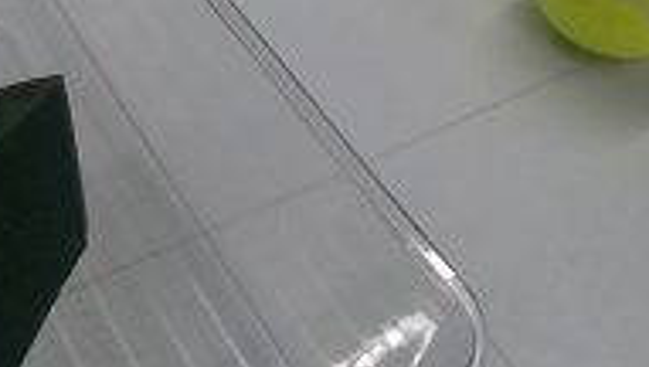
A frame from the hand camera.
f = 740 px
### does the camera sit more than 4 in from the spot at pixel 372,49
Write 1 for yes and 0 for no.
1

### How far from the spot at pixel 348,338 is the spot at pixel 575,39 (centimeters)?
My estimate is 13.5 cm.

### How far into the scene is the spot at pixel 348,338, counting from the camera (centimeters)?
16.8 cm.

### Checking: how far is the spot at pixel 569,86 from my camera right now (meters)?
That's 0.238 m.

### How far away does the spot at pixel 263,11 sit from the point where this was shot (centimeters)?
23.9 cm or so.

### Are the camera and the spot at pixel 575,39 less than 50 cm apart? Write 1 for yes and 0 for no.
1

